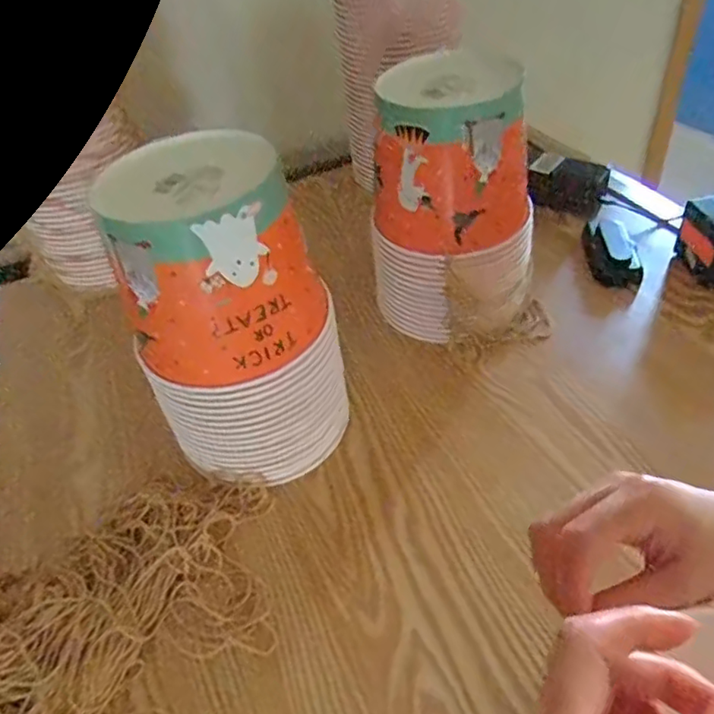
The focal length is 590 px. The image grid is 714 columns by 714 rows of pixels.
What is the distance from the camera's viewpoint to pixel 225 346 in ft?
1.367

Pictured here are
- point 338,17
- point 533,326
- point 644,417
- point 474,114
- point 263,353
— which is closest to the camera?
point 263,353

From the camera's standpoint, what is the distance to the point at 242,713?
0.395 m

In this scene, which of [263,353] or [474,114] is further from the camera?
[474,114]

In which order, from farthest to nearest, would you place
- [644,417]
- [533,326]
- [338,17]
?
1. [338,17]
2. [533,326]
3. [644,417]

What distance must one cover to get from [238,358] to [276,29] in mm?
635

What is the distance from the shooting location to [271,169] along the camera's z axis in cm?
40.5

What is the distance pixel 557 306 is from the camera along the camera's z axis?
0.656 meters

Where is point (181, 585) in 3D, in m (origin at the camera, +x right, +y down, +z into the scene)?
(-0.135, 0.176, 0.459)

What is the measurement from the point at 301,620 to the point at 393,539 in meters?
0.093

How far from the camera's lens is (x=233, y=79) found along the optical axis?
0.913m

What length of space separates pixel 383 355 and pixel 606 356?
22.7cm

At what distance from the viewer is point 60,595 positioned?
439 mm

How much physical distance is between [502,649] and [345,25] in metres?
0.760

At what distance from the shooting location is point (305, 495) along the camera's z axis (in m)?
0.512

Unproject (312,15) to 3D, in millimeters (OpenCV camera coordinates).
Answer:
(-60, -463, 804)

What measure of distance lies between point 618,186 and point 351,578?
65.8 cm

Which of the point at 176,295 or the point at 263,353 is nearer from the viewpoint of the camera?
the point at 176,295

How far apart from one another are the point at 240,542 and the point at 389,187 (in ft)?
1.119

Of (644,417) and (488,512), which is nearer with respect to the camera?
(488,512)

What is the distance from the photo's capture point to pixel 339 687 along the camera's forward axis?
40.1cm

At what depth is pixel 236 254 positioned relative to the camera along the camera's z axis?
0.384m

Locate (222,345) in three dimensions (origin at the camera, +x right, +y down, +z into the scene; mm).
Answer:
(-94, -8, 415)
